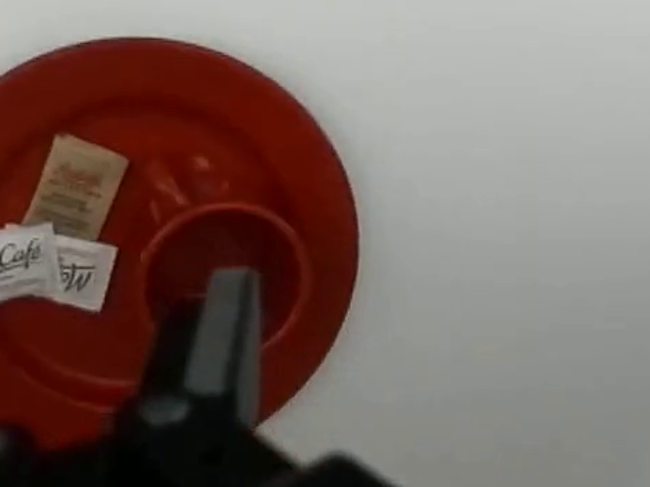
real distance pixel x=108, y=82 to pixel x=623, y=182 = 0.332 m
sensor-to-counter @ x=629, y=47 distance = 0.625 m
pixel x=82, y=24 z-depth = 0.553 m
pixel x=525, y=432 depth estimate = 0.695 m
